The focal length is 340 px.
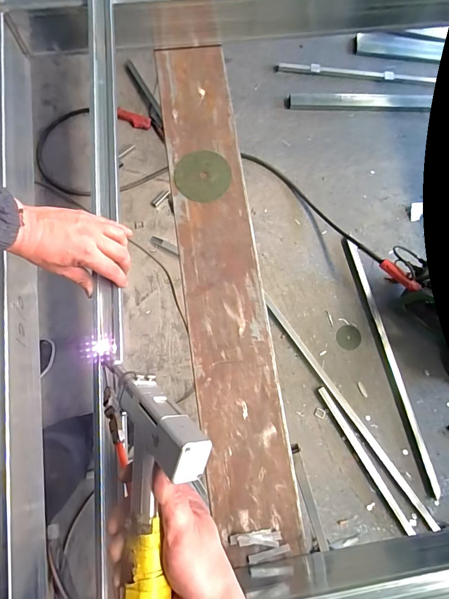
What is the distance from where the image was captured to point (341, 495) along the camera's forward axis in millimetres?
1180

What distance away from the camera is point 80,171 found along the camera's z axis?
4.386 ft

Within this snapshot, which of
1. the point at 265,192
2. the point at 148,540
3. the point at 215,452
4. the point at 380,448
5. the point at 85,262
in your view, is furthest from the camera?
the point at 265,192

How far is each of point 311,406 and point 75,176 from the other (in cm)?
126.1

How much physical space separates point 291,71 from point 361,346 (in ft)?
3.970

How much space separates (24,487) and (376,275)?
1.275 m

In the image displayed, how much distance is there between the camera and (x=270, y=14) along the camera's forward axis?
68.4 centimetres

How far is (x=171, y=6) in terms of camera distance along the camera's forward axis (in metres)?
0.628

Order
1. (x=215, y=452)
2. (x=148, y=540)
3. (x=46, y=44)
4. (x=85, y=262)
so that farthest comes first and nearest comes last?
(x=46, y=44) > (x=215, y=452) > (x=85, y=262) > (x=148, y=540)

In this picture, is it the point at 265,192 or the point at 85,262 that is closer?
the point at 85,262

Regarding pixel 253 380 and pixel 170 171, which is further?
pixel 170 171

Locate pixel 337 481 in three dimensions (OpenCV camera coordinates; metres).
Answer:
(0.394, 0.635, 1.184)

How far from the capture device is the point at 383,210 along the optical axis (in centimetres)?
139.1

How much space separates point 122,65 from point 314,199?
1.001 metres

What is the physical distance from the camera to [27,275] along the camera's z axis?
0.550 m

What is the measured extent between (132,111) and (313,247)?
3.075ft

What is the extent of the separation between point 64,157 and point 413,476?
69.34 inches

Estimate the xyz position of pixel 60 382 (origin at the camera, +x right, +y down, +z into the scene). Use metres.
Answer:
(-0.580, 0.293, 1.198)

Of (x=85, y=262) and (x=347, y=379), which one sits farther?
(x=347, y=379)

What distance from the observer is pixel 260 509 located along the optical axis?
21.83 inches

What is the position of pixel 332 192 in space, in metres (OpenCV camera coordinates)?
(0.450, -0.446, 1.410)

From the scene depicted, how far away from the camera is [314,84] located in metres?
1.480

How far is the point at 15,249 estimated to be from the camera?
409 millimetres
